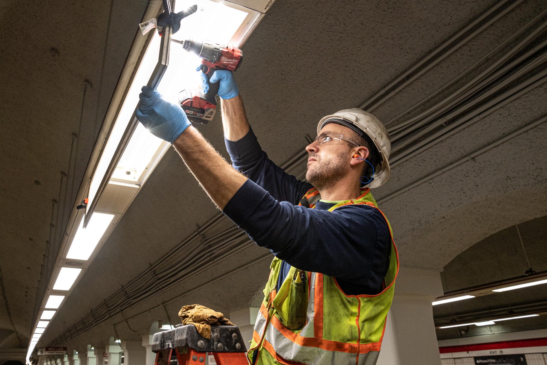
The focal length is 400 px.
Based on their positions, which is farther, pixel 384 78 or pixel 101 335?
pixel 101 335

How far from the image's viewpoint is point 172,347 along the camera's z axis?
1.53m

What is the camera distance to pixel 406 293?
342 centimetres

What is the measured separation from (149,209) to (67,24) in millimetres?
2602

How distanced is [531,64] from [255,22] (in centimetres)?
134

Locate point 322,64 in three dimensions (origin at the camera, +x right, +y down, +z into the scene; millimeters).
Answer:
(315, -754, 2535)

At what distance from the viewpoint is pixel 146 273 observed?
621cm

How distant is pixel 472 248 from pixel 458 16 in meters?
5.81

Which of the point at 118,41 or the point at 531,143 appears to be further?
the point at 118,41

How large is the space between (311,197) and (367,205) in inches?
21.0

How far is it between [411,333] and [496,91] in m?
2.16

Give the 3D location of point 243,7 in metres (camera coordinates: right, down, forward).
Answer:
(-0.14, -0.79, 1.78)

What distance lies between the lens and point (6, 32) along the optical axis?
2.67 meters

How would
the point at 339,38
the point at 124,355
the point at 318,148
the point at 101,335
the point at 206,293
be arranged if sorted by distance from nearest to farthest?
1. the point at 318,148
2. the point at 339,38
3. the point at 206,293
4. the point at 124,355
5. the point at 101,335

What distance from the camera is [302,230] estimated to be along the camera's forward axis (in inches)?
49.9

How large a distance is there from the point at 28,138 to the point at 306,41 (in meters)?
3.26

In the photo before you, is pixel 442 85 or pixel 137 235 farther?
pixel 137 235

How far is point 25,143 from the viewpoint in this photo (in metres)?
4.23

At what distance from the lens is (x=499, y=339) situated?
9305 millimetres

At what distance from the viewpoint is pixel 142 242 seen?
5652 mm

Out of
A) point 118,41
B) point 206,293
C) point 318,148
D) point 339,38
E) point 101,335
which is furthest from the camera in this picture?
point 101,335

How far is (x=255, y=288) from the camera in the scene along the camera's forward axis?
4520mm

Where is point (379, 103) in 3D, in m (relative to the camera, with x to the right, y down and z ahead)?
(0.68, -0.51, 2.54)
